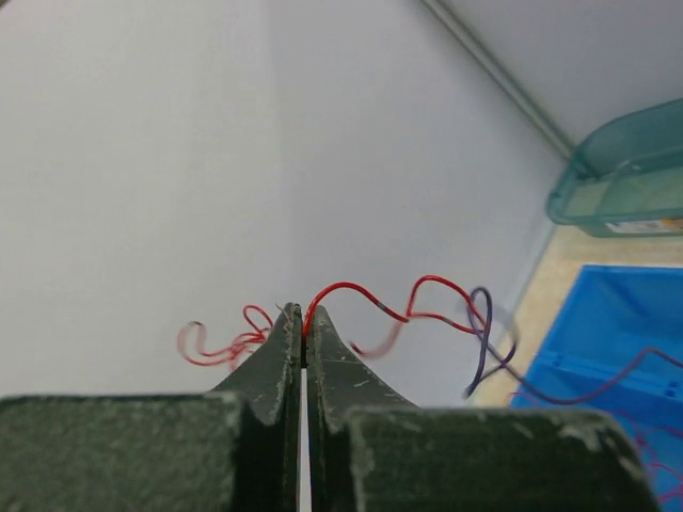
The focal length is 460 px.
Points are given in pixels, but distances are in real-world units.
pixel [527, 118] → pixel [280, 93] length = 537 millimeters
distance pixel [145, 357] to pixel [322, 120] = 458 millimeters
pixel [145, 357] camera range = 619 millimeters
